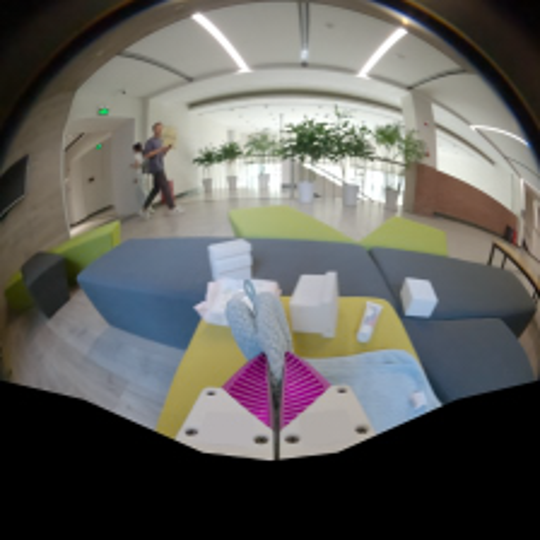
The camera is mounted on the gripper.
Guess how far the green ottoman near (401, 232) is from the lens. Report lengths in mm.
1078

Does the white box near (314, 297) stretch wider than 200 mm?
no

